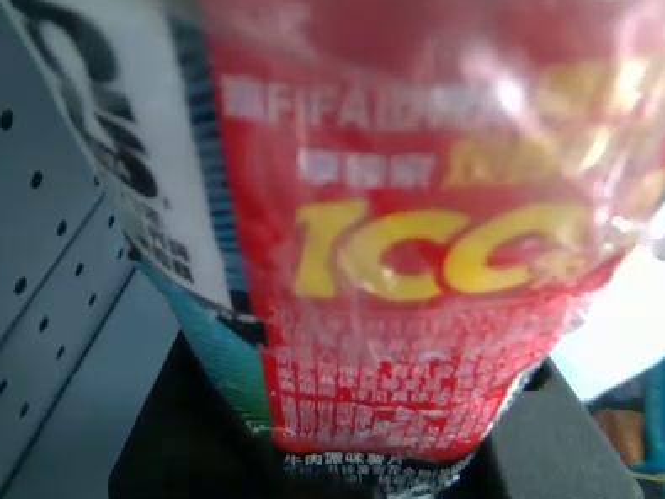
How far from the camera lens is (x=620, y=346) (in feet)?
0.90

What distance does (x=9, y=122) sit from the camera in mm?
132

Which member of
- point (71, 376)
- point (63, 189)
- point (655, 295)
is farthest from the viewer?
point (655, 295)

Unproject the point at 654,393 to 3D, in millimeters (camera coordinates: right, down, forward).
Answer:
(111, 50, 198)

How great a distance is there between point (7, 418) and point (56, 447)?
2.9 cm

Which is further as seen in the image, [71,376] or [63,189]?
[71,376]

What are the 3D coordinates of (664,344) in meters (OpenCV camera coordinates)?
(0.162, 0.047, 0.280)

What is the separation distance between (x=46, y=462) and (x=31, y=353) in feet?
0.16

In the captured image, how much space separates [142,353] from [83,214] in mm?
72

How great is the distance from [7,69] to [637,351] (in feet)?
0.93

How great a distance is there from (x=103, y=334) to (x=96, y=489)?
60 millimetres

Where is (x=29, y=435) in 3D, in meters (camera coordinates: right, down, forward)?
(-0.110, 0.068, 0.192)

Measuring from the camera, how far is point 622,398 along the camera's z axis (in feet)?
0.70

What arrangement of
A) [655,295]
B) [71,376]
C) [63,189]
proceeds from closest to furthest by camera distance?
[63,189], [71,376], [655,295]

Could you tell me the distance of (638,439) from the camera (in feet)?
0.64

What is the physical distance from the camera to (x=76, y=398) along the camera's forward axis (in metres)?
0.21

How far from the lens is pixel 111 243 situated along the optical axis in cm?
20.5

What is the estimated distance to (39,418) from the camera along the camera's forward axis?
0.20 metres

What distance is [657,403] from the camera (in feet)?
0.64

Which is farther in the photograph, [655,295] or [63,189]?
[655,295]

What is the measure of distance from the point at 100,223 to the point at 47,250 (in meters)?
0.03

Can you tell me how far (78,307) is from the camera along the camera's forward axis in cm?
19.8

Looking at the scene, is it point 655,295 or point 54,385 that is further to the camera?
point 655,295
